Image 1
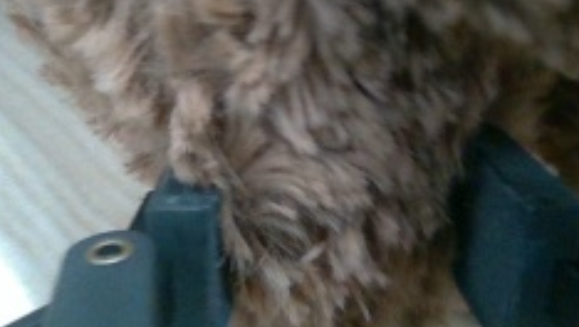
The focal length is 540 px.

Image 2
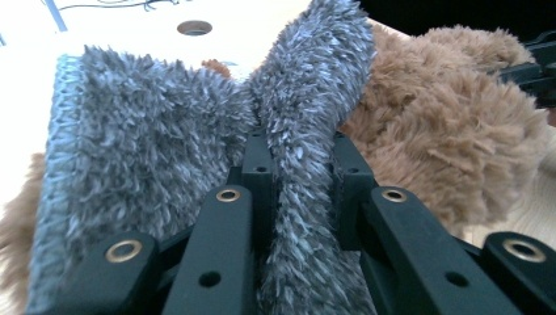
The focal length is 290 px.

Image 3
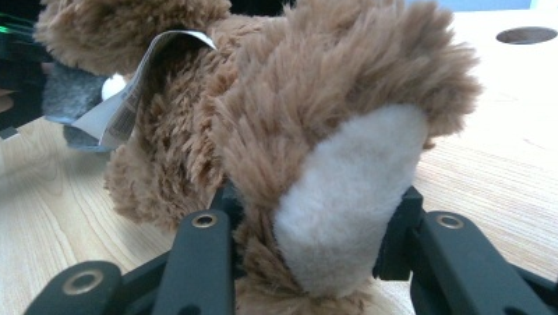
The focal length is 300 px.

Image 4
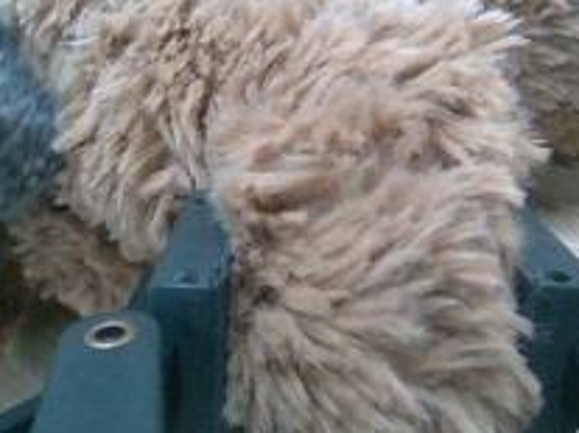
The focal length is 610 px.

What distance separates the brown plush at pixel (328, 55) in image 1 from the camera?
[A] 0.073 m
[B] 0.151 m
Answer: A
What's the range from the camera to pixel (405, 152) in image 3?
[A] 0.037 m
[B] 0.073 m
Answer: B
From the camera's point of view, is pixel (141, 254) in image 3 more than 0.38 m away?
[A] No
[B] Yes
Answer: A
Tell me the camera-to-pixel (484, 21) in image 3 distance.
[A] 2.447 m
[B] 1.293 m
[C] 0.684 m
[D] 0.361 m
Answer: D
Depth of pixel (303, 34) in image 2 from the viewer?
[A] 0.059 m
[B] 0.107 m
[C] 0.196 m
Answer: B
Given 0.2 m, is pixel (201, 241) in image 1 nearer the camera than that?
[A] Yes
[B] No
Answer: A
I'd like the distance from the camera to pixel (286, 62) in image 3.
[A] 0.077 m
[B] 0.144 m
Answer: A
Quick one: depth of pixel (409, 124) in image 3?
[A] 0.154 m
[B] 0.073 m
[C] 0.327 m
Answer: B
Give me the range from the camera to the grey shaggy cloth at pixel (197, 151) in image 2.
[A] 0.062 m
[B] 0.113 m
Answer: B
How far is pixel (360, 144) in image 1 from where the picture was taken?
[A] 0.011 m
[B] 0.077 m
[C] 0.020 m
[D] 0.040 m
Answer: B
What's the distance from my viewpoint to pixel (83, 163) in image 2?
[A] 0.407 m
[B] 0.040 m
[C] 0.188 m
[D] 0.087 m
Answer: D
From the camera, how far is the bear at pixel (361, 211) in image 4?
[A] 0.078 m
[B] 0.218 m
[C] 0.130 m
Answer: A
